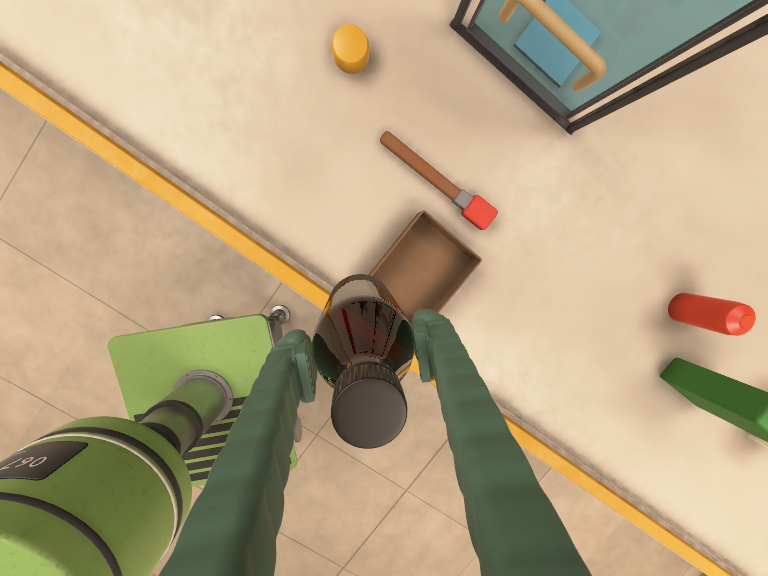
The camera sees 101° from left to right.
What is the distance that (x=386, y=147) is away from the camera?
606mm

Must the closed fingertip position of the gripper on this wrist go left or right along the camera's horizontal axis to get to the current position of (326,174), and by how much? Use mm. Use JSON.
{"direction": "left", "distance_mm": 97}

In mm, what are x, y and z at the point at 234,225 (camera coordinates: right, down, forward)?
(-276, -116, 589)

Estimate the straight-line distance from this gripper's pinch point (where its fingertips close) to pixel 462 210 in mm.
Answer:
478

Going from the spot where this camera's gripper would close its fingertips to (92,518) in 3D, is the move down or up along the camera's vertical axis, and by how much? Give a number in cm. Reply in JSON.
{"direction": "down", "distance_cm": 31.0}

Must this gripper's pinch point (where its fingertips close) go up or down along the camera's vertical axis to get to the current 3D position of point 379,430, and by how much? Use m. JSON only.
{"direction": "down", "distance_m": 0.020}

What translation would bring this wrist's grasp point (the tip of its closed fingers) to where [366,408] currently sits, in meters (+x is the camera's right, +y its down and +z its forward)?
(0.007, 0.009, -0.091)

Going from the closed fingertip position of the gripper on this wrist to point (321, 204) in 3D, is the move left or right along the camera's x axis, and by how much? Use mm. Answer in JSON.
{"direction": "left", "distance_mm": 109}

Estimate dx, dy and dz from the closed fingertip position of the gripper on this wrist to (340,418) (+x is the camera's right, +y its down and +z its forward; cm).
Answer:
(-0.5, 1.3, -9.1)

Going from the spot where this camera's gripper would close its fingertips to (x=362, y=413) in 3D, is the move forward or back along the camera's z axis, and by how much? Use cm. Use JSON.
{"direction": "back", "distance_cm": 9.0}

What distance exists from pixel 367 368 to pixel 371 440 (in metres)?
0.031

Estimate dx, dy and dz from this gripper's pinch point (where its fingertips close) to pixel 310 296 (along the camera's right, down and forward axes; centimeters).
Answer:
(-12.3, -2.8, 36.3)

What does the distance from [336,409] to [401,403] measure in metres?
0.028

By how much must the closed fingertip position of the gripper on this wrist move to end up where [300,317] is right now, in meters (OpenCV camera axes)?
(-0.400, 0.103, 1.352)

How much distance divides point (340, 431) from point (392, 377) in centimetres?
3.2

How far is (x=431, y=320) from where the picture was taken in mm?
215

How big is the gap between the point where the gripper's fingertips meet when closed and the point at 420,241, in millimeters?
446

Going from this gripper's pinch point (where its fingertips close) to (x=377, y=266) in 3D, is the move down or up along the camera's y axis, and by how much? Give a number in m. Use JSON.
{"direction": "up", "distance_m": 0.084}

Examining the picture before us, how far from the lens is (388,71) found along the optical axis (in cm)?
59.5

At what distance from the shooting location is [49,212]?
1.437 meters
